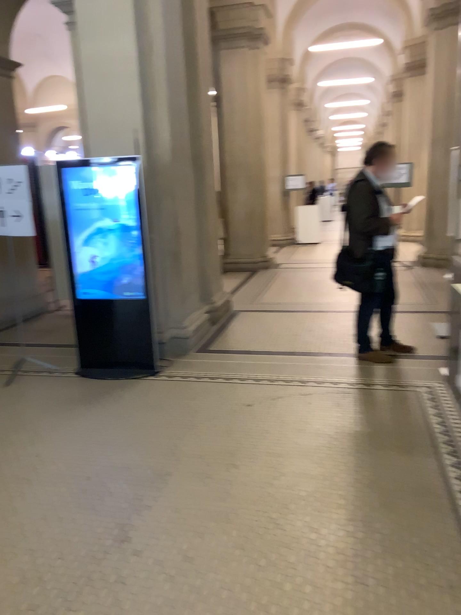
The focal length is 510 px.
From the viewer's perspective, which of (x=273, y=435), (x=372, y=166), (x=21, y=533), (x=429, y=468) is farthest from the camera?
(x=372, y=166)

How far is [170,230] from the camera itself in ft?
16.2

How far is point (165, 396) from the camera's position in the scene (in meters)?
3.91

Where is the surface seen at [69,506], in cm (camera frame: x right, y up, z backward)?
(-82, -101, -256)

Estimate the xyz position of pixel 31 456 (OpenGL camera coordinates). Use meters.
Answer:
(-1.22, -0.92, -3.08)

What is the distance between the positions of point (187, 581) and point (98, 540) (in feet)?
1.65

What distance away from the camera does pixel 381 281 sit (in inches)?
163

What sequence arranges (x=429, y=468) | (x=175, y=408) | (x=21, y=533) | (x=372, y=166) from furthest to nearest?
(x=372, y=166) → (x=175, y=408) → (x=429, y=468) → (x=21, y=533)

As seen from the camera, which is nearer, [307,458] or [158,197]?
[307,458]

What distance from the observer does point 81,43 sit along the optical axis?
4.29 m

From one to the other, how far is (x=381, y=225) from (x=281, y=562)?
274cm

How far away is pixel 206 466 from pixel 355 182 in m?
2.51

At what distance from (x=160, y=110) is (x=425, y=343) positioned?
3.20 m

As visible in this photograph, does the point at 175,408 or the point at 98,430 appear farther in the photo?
the point at 175,408

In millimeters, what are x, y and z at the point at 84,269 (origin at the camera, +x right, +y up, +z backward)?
(-1276, 317, -4395)

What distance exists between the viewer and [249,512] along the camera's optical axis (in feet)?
8.07

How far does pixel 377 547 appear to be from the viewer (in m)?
2.17

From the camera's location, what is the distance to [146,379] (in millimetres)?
4277

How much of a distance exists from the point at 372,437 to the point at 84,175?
9.94 feet

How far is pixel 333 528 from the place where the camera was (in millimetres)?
2307

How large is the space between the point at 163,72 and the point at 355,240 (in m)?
2.32

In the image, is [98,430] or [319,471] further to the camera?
[98,430]

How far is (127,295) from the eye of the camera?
14.1ft
